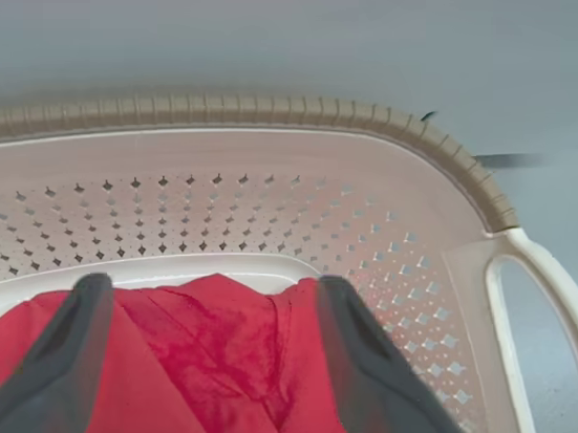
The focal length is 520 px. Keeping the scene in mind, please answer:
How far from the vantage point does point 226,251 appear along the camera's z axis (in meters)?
0.271

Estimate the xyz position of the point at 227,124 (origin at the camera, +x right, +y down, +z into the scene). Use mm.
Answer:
(-21, -32, 174)

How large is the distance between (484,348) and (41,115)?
0.169 metres

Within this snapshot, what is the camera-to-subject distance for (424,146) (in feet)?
0.582

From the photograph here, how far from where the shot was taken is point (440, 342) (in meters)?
0.206

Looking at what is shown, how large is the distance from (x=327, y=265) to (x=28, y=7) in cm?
17.9

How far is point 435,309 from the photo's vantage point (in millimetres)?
205

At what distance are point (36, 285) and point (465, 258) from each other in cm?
20.1

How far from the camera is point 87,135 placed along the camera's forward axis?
16.2 cm

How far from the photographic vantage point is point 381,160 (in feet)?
0.618

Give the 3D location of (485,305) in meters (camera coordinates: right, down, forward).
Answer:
(0.066, 0.031, 0.182)

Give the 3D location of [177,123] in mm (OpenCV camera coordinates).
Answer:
(-37, -31, 169)

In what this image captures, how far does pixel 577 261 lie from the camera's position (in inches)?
14.00

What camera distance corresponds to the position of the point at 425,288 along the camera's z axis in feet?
0.676

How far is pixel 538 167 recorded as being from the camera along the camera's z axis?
0.368 m

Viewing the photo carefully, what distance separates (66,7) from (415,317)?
17.2 cm

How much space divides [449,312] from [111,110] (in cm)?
14.2
